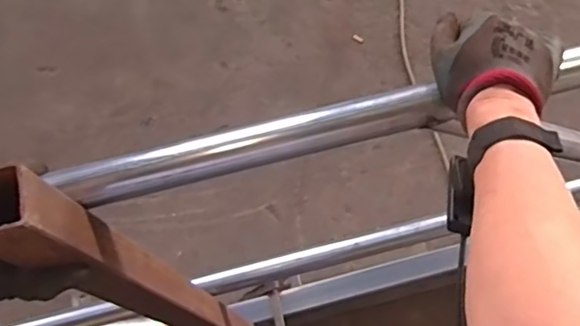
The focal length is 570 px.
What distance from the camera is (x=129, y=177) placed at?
0.51 metres

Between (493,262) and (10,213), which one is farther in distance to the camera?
(10,213)

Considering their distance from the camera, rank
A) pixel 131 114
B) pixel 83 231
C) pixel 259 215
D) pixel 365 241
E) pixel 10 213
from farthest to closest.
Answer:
pixel 131 114
pixel 259 215
pixel 365 241
pixel 83 231
pixel 10 213

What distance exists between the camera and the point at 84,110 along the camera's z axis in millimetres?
1607

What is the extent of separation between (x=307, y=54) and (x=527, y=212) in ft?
4.30

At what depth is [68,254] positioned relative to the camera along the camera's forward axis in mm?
477

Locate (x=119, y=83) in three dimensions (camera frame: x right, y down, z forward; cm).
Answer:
(-44.7, -20.9, 160.2)

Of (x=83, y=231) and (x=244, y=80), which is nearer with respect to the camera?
(x=83, y=231)

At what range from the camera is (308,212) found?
1416 mm

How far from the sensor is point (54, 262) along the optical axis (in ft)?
1.57

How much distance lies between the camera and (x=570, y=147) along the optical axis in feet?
2.19

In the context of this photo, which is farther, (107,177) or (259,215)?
(259,215)

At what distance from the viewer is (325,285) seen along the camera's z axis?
3.795 ft

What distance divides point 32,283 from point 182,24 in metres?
1.26

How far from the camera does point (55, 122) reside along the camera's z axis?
1.64 m

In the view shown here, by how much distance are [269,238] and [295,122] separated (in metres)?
0.93

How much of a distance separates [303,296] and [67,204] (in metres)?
0.76

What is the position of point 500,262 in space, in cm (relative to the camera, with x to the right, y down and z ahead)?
(12.5, 5.9, 32.3)

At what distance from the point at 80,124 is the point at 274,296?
79.3 centimetres

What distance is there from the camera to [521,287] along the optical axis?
11.82 inches

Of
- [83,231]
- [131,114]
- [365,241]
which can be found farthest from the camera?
[131,114]

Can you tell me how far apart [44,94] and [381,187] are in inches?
37.19

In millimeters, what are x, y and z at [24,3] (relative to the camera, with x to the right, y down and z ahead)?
(-709, -427, 1674)
